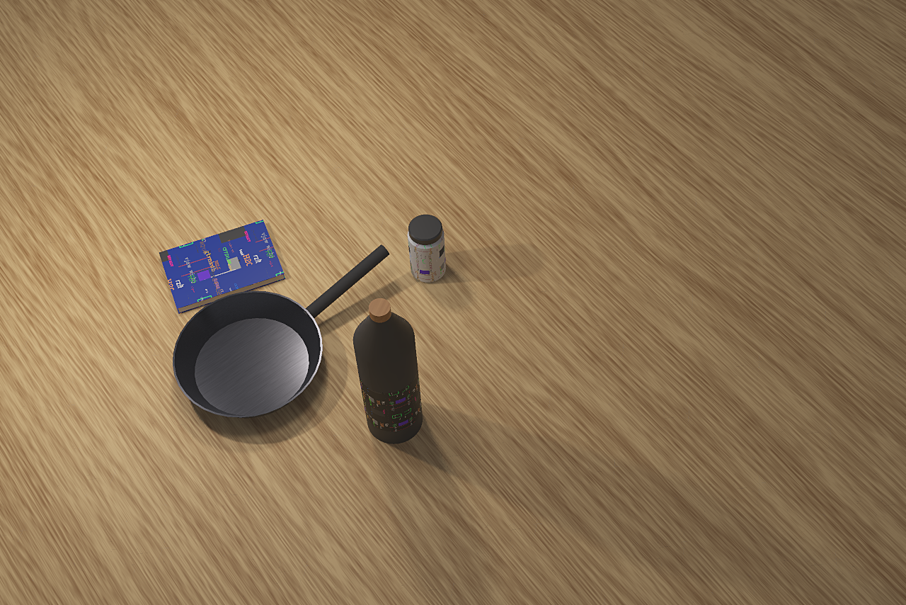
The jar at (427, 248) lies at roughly 2.0 metres from the camera.
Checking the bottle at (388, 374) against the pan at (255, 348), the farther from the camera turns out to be the pan.
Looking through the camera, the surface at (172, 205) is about 2.2 metres away.
